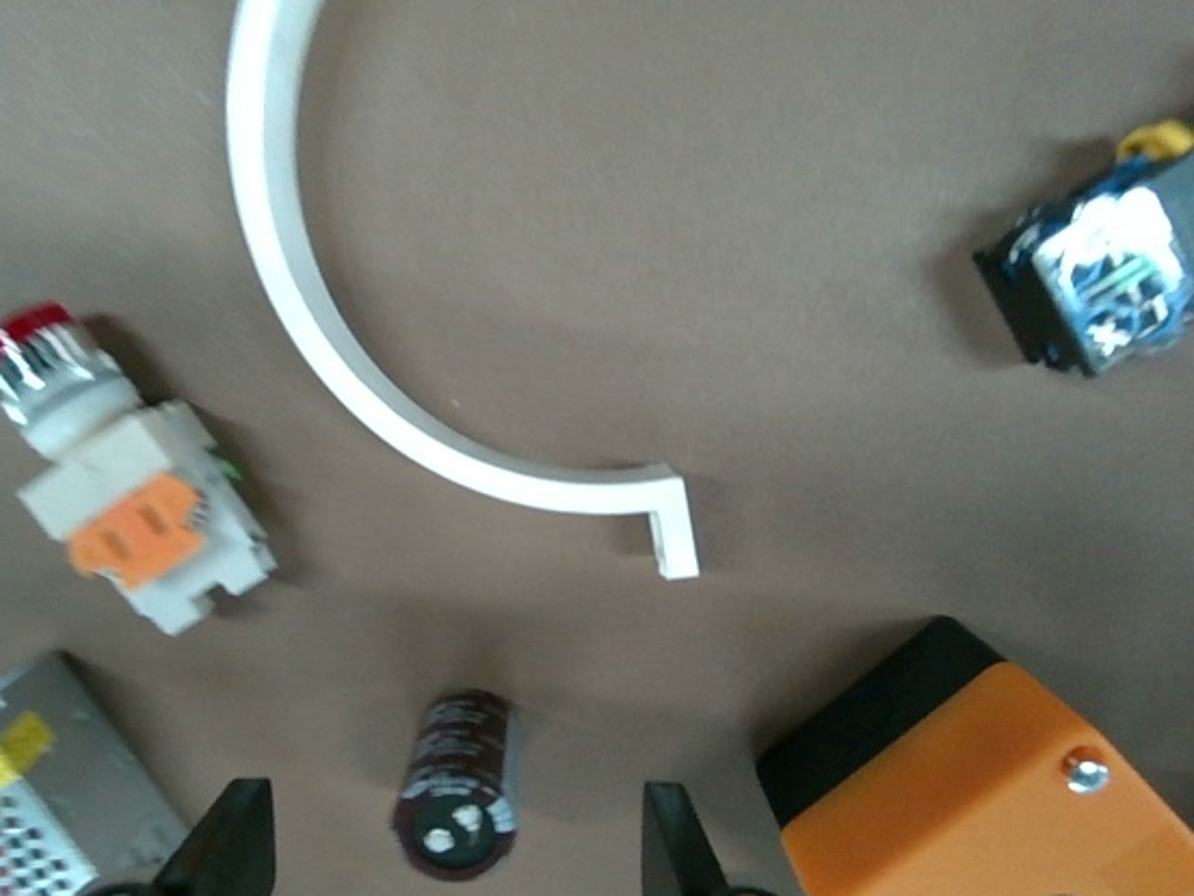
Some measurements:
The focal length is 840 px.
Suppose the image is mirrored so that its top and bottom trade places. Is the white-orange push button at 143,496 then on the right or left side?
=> Left.
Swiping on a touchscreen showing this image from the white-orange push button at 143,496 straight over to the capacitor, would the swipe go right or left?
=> Right.
